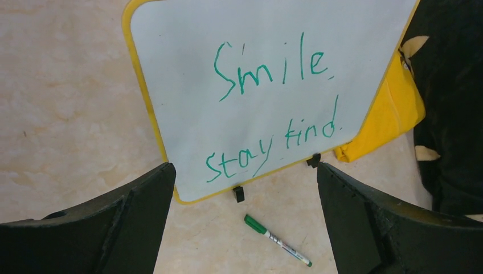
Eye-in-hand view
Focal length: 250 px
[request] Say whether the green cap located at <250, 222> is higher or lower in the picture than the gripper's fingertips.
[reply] lower
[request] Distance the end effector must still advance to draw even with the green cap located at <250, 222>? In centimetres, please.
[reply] 7
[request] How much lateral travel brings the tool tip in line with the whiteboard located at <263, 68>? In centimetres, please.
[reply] 2 right
